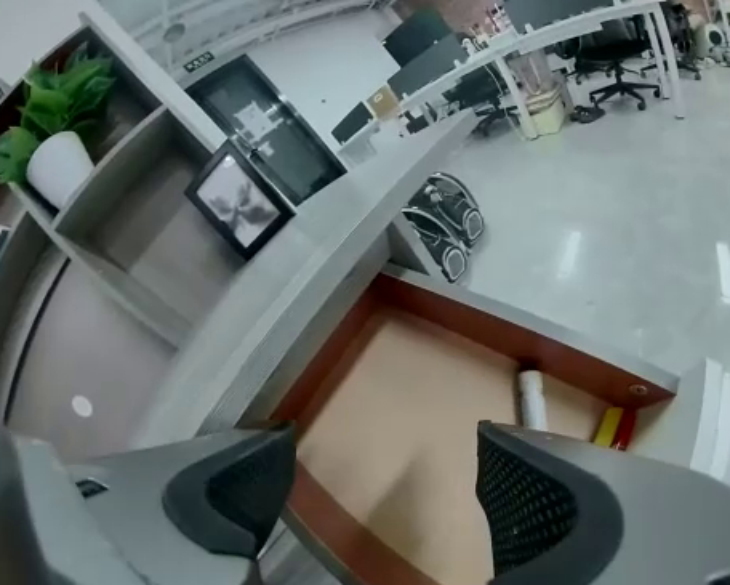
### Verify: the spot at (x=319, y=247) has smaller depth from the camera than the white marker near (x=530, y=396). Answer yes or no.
Yes

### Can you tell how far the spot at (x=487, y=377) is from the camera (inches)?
Around 6.7 inches

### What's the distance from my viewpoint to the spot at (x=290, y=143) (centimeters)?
Around 286.3 centimeters

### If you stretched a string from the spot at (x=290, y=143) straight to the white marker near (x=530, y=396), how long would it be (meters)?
Around 3.567 meters

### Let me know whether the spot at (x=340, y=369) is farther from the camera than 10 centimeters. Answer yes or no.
Yes

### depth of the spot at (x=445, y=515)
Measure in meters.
Around 0.123 meters

